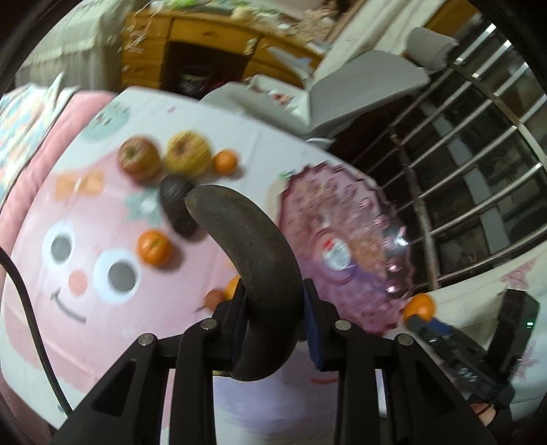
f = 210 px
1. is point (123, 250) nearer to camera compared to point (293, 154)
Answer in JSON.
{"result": true}
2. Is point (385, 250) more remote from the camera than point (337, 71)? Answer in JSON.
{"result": false}
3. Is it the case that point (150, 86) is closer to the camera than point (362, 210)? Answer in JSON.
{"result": false}
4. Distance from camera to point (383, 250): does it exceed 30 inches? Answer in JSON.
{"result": false}
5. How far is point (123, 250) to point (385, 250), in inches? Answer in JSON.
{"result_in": 16.5}
